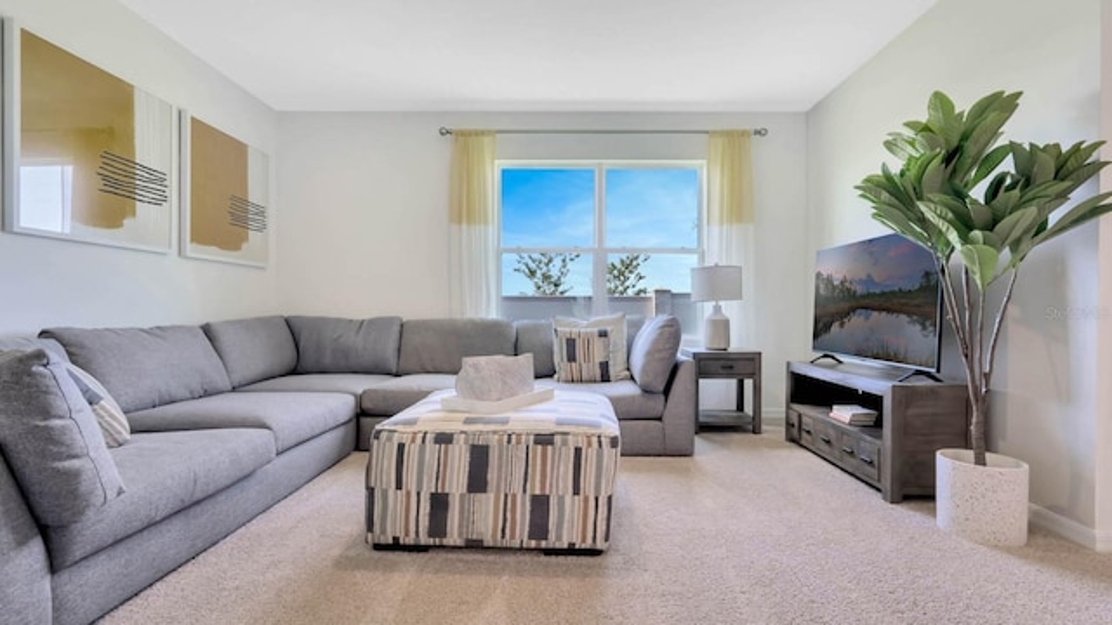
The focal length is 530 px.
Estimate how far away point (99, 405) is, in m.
1.889
